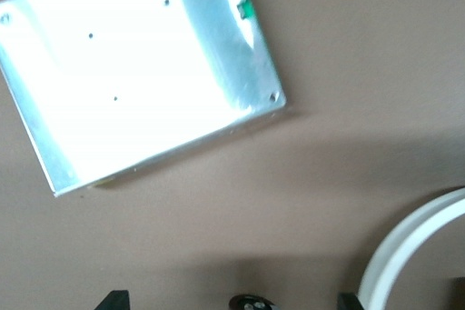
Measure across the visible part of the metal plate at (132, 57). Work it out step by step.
Real size: about 12.9 cm
Edges: (15, 102), (251, 8)
Size in the image = sqrt((251 - 15)^2 + (102 - 8)^2) = 254 px
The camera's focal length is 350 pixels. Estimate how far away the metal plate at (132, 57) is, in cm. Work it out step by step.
Distance from the camera = focal length * real size / size in the image = 350 * 12.9 / 254 = 17.8 cm
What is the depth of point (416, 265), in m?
0.212
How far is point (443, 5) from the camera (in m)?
0.197
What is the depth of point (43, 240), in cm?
22.8
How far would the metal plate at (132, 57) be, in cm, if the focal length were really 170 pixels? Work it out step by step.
Distance from the camera = focal length * real size / size in the image = 170 * 12.9 / 254 = 8.6 cm
